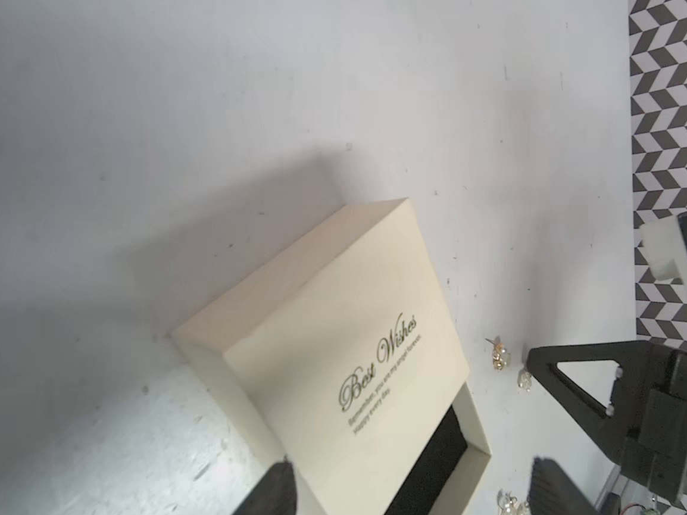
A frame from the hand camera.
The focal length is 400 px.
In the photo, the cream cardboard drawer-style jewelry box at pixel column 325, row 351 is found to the left of the gripper.
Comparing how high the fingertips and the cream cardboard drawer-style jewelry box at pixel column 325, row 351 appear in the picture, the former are lower.
